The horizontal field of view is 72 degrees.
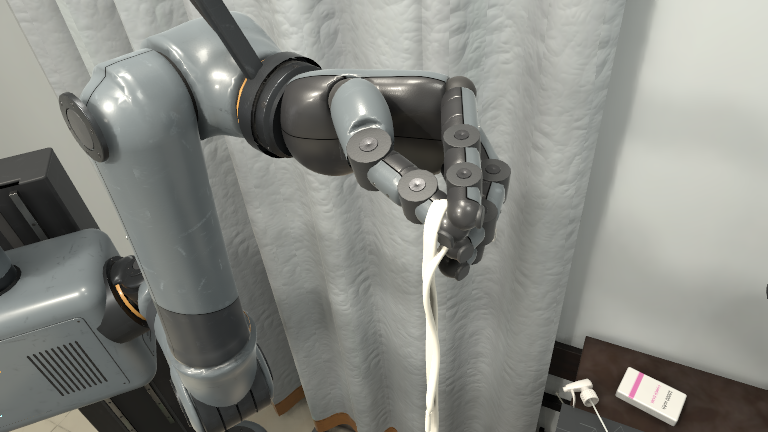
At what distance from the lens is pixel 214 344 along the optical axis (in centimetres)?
43.7

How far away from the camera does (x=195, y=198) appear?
35.5 cm

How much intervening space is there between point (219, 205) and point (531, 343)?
2.479 ft

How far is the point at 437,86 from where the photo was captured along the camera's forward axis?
0.276 metres

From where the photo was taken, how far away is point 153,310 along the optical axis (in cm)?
68.9

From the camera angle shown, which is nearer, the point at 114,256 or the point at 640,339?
the point at 114,256

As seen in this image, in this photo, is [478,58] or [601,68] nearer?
[601,68]

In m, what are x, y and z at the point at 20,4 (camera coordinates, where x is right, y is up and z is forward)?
(-0.718, 0.418, 1.044)

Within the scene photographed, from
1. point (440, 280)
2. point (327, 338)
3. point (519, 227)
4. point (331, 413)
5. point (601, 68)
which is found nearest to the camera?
point (601, 68)

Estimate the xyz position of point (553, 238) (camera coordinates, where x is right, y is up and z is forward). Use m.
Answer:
(0.284, -0.038, 0.885)

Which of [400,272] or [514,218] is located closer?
[514,218]

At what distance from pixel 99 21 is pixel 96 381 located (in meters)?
0.666

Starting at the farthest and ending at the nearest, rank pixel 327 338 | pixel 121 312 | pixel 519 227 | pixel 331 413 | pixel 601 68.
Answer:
1. pixel 331 413
2. pixel 327 338
3. pixel 519 227
4. pixel 121 312
5. pixel 601 68

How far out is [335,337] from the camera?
140.8 centimetres

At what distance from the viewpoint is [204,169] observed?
0.357 metres

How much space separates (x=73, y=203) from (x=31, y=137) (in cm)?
104.8

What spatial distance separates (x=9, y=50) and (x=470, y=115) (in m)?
1.646

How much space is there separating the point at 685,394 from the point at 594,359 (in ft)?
0.559

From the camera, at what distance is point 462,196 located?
0.222 m

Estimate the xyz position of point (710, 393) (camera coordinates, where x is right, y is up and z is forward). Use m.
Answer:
(0.634, -0.345, 1.027)

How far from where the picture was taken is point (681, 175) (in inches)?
33.17

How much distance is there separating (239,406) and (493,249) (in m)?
0.650

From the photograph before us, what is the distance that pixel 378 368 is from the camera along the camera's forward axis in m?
1.442
